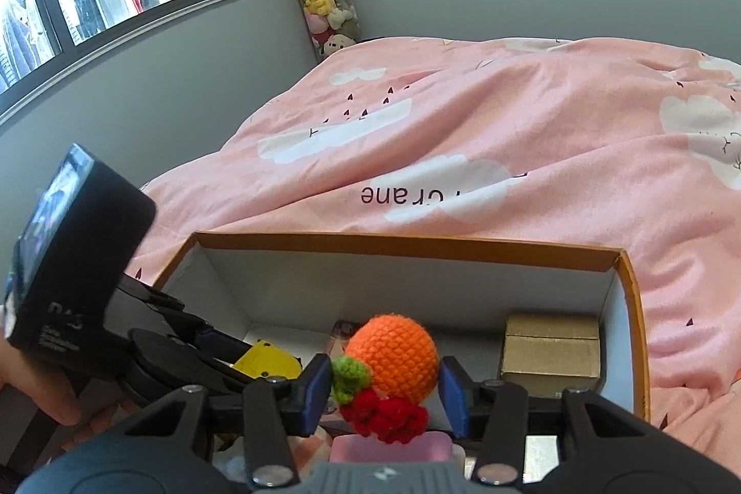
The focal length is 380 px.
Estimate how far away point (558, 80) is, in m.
0.340
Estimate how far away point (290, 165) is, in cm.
42.8
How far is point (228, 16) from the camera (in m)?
1.304
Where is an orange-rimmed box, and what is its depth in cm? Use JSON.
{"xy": [283, 290], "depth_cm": 28.6}
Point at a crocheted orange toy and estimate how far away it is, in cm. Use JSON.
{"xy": [385, 373], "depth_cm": 12.5}
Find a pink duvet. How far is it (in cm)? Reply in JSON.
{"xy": [663, 154], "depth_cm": 27.5}
